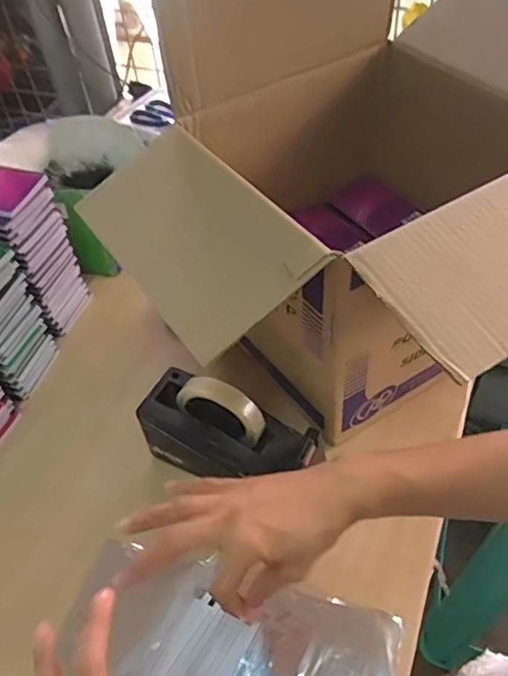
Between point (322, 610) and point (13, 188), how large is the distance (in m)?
0.653

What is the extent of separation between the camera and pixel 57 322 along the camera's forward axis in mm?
894

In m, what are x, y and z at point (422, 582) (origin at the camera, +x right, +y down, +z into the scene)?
(0.188, 0.273, 0.619)

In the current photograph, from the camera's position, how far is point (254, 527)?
38.2cm

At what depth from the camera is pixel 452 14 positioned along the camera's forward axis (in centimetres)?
83.1

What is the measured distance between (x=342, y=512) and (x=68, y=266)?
0.650m

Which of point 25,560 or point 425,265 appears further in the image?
point 25,560

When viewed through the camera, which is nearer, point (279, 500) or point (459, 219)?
point (279, 500)

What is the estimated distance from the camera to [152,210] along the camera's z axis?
0.594 m

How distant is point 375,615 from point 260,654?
0.413 feet

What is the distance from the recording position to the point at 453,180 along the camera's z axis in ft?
2.807

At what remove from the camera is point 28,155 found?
1.059 metres

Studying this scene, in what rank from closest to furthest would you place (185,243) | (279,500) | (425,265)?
(279,500) < (425,265) < (185,243)

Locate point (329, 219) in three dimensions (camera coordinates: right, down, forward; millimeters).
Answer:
(112, -172, 867)

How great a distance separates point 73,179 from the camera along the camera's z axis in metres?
1.073

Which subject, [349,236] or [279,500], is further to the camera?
[349,236]

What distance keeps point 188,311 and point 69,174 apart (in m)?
0.690

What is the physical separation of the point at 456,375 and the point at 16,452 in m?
0.612

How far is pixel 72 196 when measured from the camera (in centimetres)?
90.8

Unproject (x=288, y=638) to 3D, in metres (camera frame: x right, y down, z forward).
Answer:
(0.035, 0.304, 0.564)

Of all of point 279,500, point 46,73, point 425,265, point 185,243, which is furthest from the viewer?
point 46,73

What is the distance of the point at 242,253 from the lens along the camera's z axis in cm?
53.2

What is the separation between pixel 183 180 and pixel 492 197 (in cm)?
29.8
